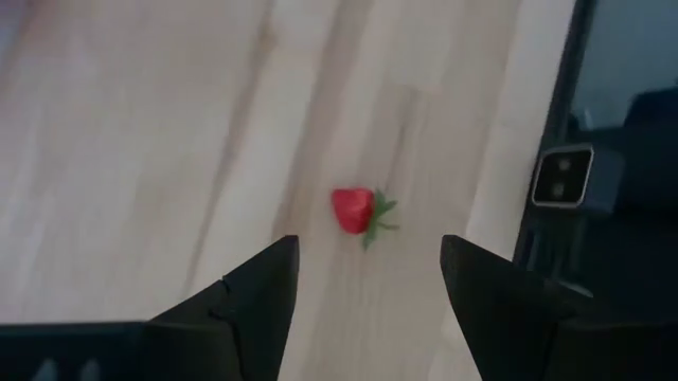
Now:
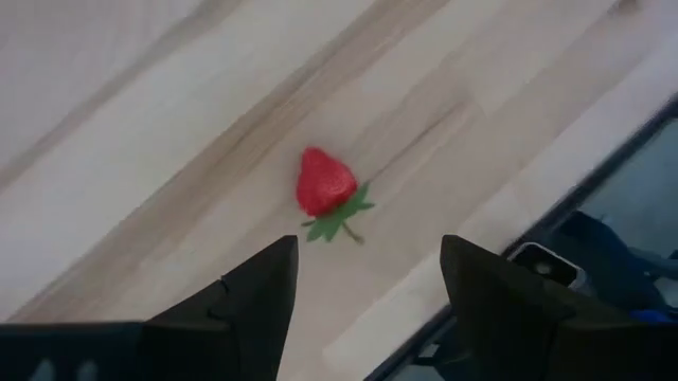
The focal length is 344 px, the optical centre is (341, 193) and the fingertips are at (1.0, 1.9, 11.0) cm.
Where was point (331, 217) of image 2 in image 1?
[370, 225]
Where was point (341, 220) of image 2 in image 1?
[377, 223]
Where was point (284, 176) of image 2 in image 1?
[329, 216]
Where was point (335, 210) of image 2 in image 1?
[370, 219]
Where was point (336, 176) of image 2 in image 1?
[356, 197]
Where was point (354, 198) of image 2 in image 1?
[377, 203]
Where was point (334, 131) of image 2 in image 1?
[341, 170]
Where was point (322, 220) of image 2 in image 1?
[367, 231]
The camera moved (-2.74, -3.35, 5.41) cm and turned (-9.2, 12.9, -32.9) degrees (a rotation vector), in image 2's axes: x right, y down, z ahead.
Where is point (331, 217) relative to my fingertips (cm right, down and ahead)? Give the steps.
Match in image 1: (370, 225)
Lens distortion: small
With the camera's turn undone = (370, 225) rotated by (9.2, -12.9, 32.9) degrees = (290, 161)
Parallax in y = 161 - 217 = -56 px
Pixels from centre = 161 - 193 = -32 px
Depth = (focal length * move down - pixels from centre * move ahead) / parallax = (344 * (-3.35) - (-32) * 5.41) / (-56) = (-1152.4 - (-173.12)) / (-56) = -979.28 / (-56) = 17.5 cm
Right of the camera = (x - centre x) * depth / focal length = (331 - 341) * 17.5 / 344 = -0.5 cm
Down from the camera = (y - centre y) * depth / focal length = (217 - 193) * 17.5 / 344 = 1.2 cm
Offset = (right, down, depth) - fingertips = (-0.5, 1.2, 17.5) - (1.0, 1.9, 11.0) = (-1.5, -0.7, 6.5) cm
Is that point where the fingertips would close? no
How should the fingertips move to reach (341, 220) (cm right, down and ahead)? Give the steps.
Match in image 1: (377, 223)
Lens distortion: small
With the camera's turn undone = (377, 223) rotated by (9.2, -12.9, 32.9) degrees = (297, 163)
Parallax in y = 163 - 220 = -57 px
Pixels from centre = 163 - 193 = -30 px
Depth = (focal length * move down - pixels from centre * move ahead) / parallax = (344 * (-3.35) - (-30) * 5.41) / (-57) = (-1152.4 - (-162.3)) / (-57) = -990.1 / (-57) = 17.4 cm
Right of the camera = (x - centre x) * depth / focal length = (341 - 341) * 17.4 / 344 = 0.0 cm
Down from the camera = (y - centre y) * depth / focal length = (220 - 193) * 17.4 / 344 = 1.4 cm
Offset = (right, down, depth) - fingertips = (0.0, 1.4, 17.4) - (1.0, 1.9, 11.0) = (-1.0, -0.5, 6.4) cm
Is that point where the fingertips would close? no
